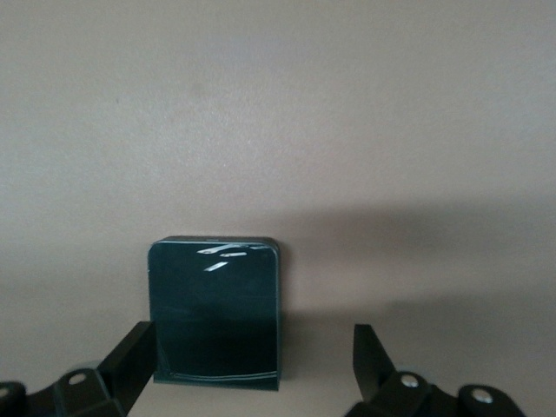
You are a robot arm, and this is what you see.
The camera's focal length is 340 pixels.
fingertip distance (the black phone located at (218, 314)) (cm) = 3.1
